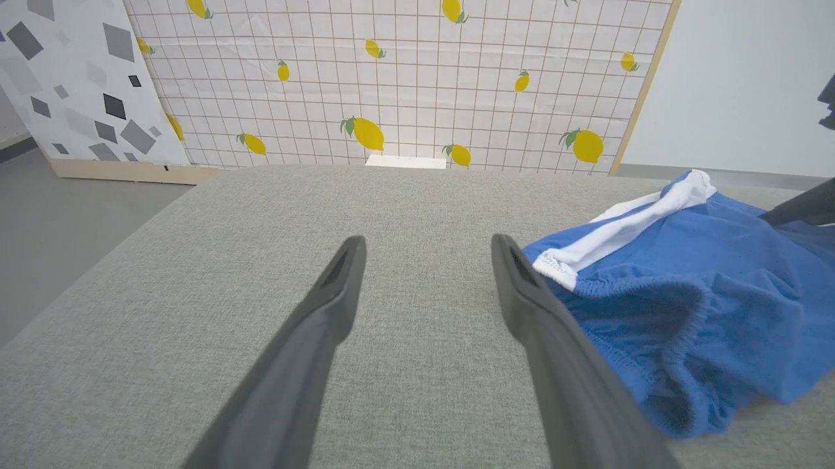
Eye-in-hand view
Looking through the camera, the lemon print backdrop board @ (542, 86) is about 76.6cm away.
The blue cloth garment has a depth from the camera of 13.1cm.
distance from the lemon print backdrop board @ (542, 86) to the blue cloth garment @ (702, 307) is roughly 75.6cm
